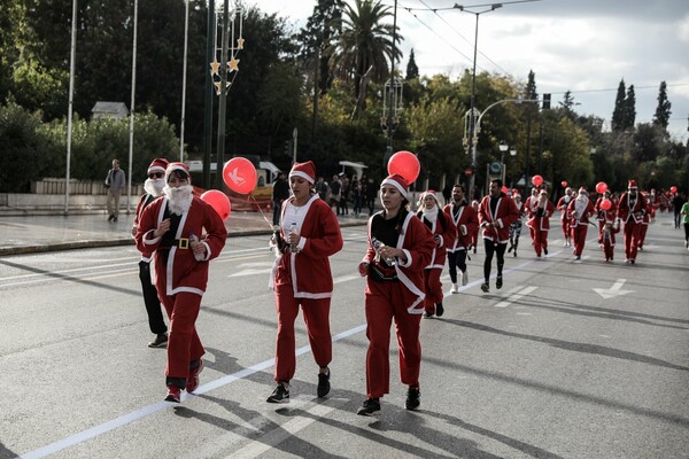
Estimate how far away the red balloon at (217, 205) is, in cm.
687.5
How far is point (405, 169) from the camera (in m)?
7.238
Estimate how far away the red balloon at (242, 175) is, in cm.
700.4
